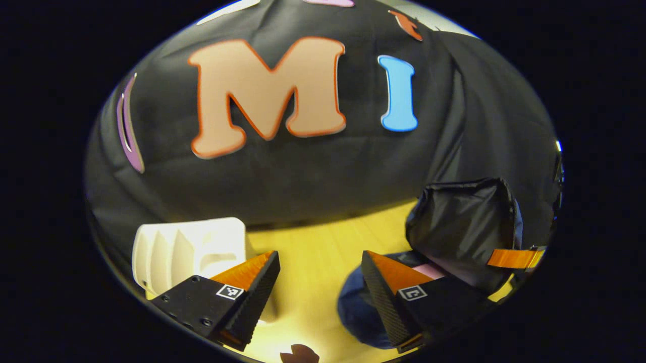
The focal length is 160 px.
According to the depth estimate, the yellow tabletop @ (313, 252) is 0.428 meters from the camera.
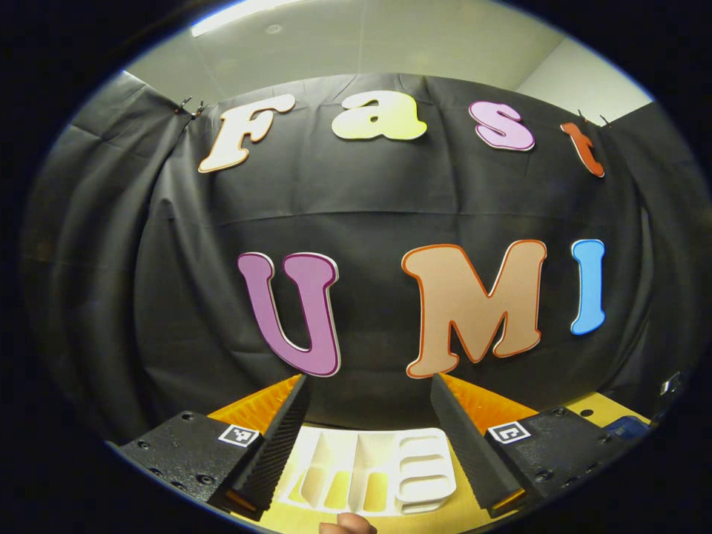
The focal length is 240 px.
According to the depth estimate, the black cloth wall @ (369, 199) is 0.533 meters from the camera.
